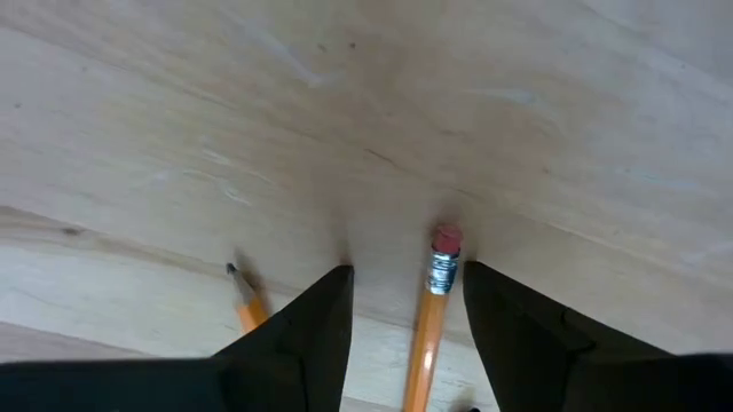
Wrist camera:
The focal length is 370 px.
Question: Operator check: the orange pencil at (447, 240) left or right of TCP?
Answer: Right.

